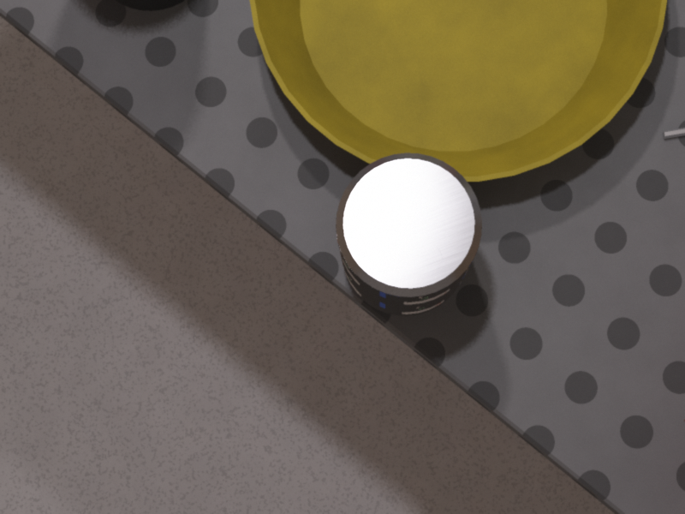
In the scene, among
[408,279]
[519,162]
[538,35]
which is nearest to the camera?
[408,279]

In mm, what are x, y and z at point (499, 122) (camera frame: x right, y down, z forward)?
(94, -80, 729)

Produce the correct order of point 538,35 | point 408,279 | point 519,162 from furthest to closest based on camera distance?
1. point 538,35
2. point 519,162
3. point 408,279

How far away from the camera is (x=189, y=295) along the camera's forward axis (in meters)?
1.56

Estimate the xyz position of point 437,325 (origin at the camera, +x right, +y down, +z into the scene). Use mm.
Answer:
(56, 40, 717)

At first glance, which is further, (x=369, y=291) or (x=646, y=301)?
(x=646, y=301)

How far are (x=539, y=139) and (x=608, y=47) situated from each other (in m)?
0.07

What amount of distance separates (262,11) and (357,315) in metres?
0.88

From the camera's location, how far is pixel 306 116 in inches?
27.20

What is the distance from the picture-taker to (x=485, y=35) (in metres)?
0.74

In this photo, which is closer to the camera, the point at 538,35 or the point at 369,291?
the point at 369,291

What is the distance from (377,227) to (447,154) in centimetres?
12.4

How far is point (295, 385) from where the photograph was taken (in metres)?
1.54

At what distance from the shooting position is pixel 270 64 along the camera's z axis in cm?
69.6

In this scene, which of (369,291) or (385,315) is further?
(385,315)

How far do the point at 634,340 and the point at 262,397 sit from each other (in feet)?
2.89

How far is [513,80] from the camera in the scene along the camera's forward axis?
73.2cm

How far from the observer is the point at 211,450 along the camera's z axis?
1.53m

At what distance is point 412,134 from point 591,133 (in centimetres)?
10.8

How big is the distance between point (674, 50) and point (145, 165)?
0.97 metres

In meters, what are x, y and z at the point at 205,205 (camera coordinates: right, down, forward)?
(-0.176, -0.067, 1.578)

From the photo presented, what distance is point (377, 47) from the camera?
73.8 centimetres

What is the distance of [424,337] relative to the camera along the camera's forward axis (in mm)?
716
